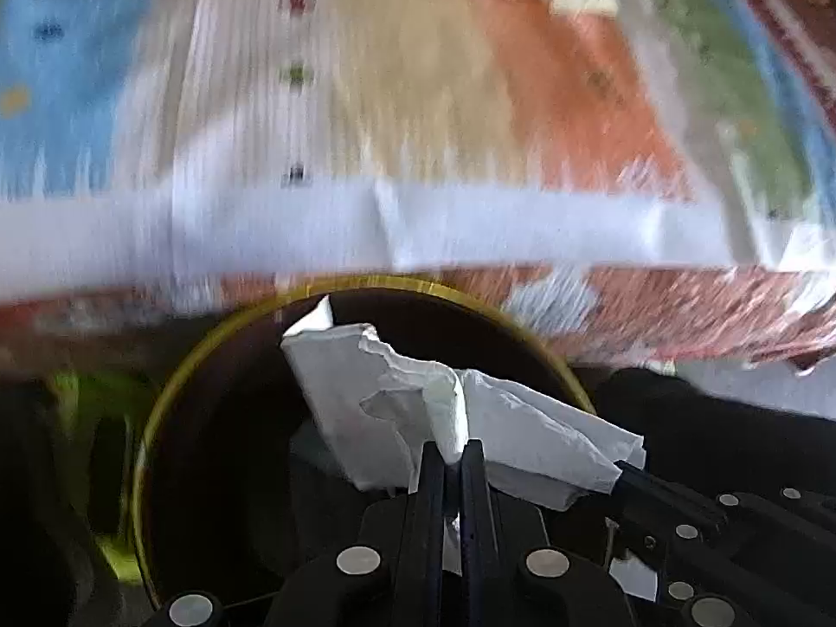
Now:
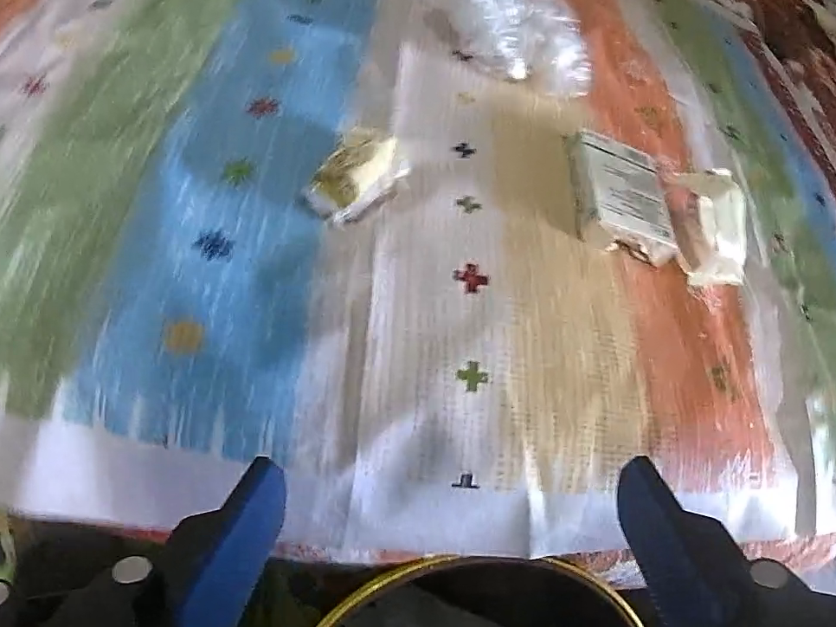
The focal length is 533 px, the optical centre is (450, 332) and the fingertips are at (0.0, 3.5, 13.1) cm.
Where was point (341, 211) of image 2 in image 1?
out of view
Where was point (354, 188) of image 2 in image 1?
out of view
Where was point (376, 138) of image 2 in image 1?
out of view
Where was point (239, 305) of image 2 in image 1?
[66, 67]
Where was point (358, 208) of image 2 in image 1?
out of view
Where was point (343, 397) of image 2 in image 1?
[161, 116]
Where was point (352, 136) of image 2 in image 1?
out of view
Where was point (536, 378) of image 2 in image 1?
[370, 75]
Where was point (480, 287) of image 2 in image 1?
[307, 9]
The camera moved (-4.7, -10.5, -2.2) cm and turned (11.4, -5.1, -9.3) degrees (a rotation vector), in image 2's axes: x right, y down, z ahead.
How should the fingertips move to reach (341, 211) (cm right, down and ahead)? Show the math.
Match in image 1: out of view, so can't triangulate
Depth ~ 27.5 cm
Right of the camera ~ -5.8 cm
Down from the camera ~ -6.4 cm
Offset = (right, down, depth) - fingertips = (-5.8, -6.4, 27.5) - (0.0, 3.5, 13.1) = (-5.8, -9.9, 14.4) cm
Between the fingers? no
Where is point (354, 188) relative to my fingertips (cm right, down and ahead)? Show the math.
Match in image 1: out of view, so can't triangulate
Depth ~ 27.7 cm
Right of the camera ~ -5.2 cm
Down from the camera ~ -7.8 cm
Offset = (right, down, depth) - fingertips = (-5.2, -7.8, 27.7) - (0.0, 3.5, 13.1) = (-5.2, -11.3, 14.6) cm
Between the fingers? no
